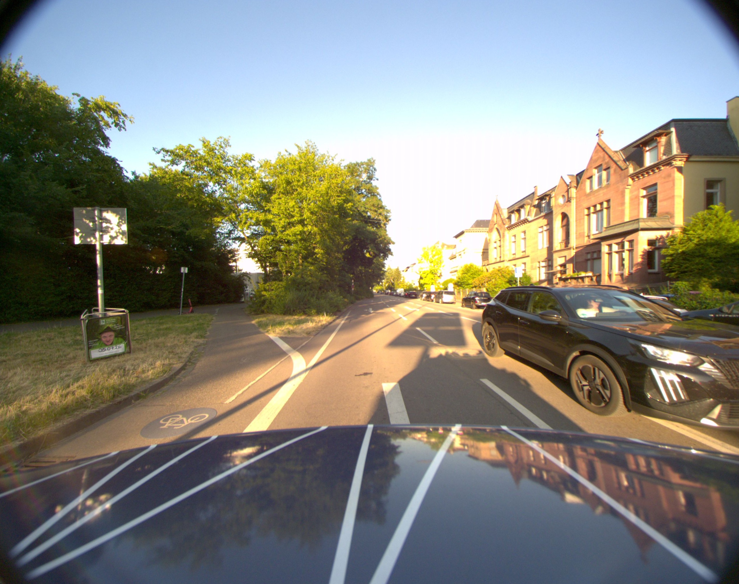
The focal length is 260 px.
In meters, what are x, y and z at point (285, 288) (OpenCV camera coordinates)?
(-5.15, -0.39, 15.69)

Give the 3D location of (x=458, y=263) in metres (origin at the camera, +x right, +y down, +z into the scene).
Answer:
(19.58, -6.96, 57.75)

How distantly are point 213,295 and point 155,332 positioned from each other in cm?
1946

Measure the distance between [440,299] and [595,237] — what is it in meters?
15.0

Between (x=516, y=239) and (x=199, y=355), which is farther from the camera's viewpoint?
(x=516, y=239)

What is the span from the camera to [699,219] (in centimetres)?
1458

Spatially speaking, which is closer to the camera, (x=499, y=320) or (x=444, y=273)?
(x=499, y=320)

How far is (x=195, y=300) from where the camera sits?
23895mm

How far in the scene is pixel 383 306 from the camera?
26213 mm

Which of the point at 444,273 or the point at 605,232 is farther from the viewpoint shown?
the point at 444,273

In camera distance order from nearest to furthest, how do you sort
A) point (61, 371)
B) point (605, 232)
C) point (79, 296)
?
point (61, 371) < point (79, 296) < point (605, 232)

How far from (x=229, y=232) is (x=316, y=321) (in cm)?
1123

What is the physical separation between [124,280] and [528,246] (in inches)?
1568

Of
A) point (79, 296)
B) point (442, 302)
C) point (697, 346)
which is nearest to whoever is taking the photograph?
point (697, 346)

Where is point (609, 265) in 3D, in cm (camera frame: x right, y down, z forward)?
(1819, -223, 1979)

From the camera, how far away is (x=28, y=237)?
11112 millimetres

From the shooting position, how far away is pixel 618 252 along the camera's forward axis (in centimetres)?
1900

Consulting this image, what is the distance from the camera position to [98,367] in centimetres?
519

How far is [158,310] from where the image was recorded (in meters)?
20.0

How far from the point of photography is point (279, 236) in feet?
55.1

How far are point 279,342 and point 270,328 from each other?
2.95 meters

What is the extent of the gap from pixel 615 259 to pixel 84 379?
90.9 feet

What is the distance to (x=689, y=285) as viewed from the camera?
14.1 metres
